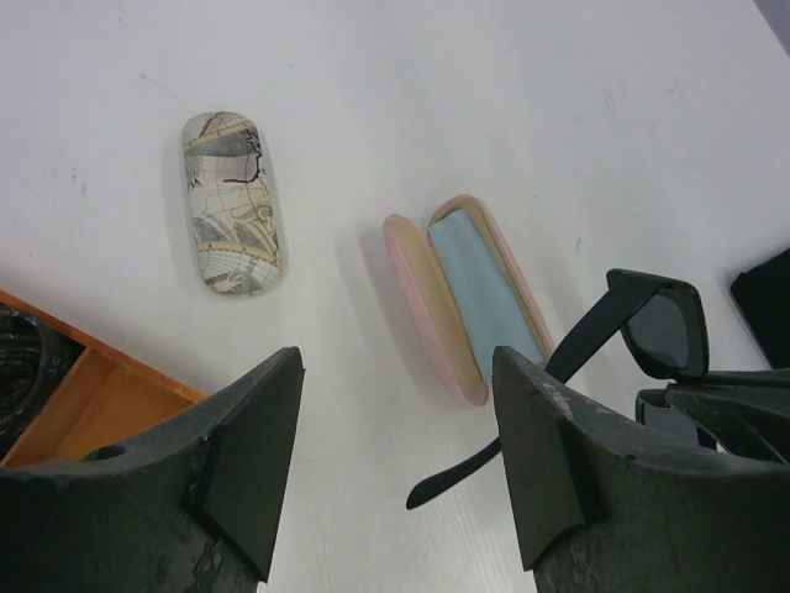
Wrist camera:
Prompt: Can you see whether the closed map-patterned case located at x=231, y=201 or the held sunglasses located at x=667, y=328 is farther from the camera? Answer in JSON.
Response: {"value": "closed map-patterned case"}

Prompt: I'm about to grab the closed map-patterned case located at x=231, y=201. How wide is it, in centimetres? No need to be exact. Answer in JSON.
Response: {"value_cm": 6}

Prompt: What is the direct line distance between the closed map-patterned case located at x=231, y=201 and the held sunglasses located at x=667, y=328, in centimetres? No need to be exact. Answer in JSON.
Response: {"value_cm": 30}

